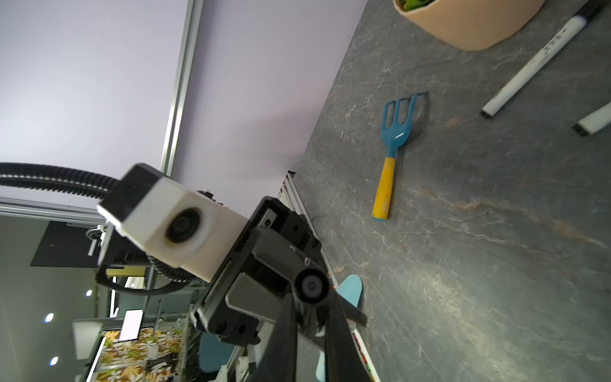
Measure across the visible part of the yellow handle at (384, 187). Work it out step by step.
Actual size ≈ 10.0 cm
Edge pixels: (379, 219), (389, 157)
Apparent size = √((389 - 379)² + (219 - 157)²) = 63 px
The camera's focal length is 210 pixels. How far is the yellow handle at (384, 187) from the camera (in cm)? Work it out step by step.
Distance from the camera = focal length · actual size / apparent size = 210 · 10.0 / 63 = 33.3 cm
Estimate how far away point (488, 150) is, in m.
0.26
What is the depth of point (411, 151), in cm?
35.4
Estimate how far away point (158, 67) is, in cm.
53.4
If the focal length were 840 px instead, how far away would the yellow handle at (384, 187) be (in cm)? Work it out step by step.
Distance from the camera = focal length · actual size / apparent size = 840 · 10.0 / 63 = 133.3 cm
